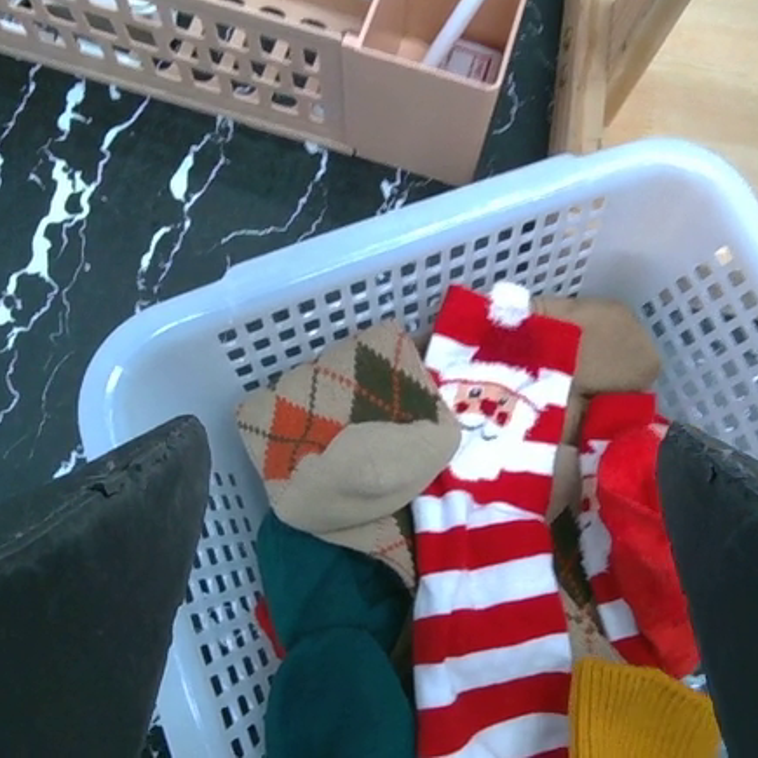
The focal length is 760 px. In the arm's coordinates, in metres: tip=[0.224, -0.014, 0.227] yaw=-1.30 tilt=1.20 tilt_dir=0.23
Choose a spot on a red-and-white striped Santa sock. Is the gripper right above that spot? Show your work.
Red-and-white striped Santa sock: pixel (490, 636)
Going straight down, the gripper lands at: (395, 506)
Offset right in the picture ≈ 0.037 m
Offset up in the picture ≈ -0.046 m
Picture right, in the arm's axes = (cos(yaw), sin(yaw)) = (cos(-1.30), sin(-1.30)) = (0.267, -0.964)
Picture up, in the arm's axes = (-sin(yaw), cos(yaw)) = (0.964, 0.267)
Move = offset right × picture right + offset up × picture up = 0.037 × (0.267, -0.964) + (-0.046) × (0.964, 0.267) = (-0.034, -0.048) m
Target = tip + move = (0.224, -0.014) + (-0.034, -0.048) = (0.190, -0.062) m
Length of the move = √((-0.034)² + (-0.048)²) = 0.059 m
Lined up (within 0.02 m)? 0.059 ≥ 0.02, so no
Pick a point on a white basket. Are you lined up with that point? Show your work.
White basket: pixel (633, 222)
Going straight down, the gripper lands at: (395, 506)
Offset right in the picture ≈ 0.099 m
Offset up in the picture ≈ 0.121 m
Picture right, in the arm's axes = (cos(yaw), sin(yaw)) = (cos(-1.30), sin(-1.30)) = (0.267, -0.964)
Picture up, in the arm's axes = (-sin(yaw), cos(yaw)) = (0.964, 0.267)
Move = offset right × picture right + offset up × picture up = 0.099 × (0.267, -0.964) + 0.121 × (0.964, 0.267) = (0.143, -0.063) m
Target = tip + move = (0.224, -0.014) + (0.143, -0.063) = (0.367, -0.077) m
Length of the move = √(0.143² + (-0.063)²) = 0.156 m
Lined up (within 0.02 m)? 0.156 ≥ 0.02, so no
